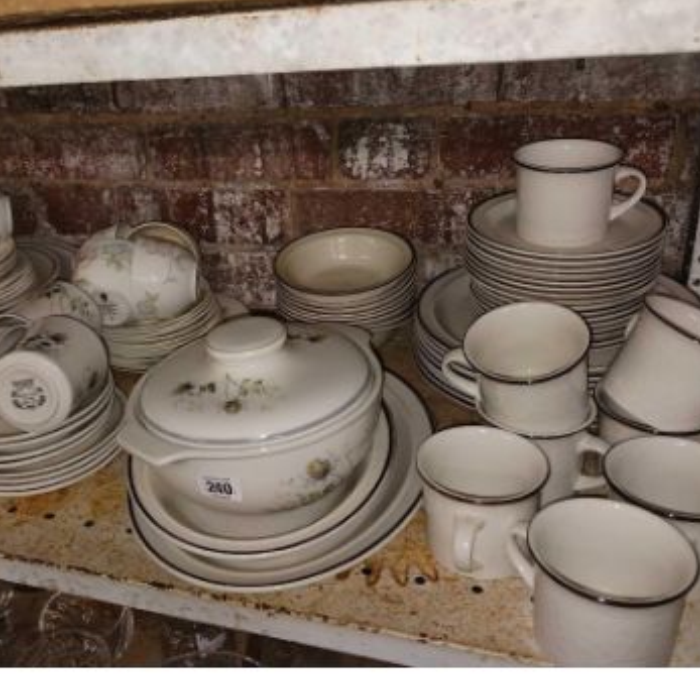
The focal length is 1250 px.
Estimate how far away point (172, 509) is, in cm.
108.5
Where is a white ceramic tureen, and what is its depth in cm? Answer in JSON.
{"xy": [259, 416], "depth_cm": 98.8}
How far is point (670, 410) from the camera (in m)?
1.01
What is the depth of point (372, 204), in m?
1.34
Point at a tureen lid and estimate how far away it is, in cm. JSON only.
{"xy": [255, 382], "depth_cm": 101.6}
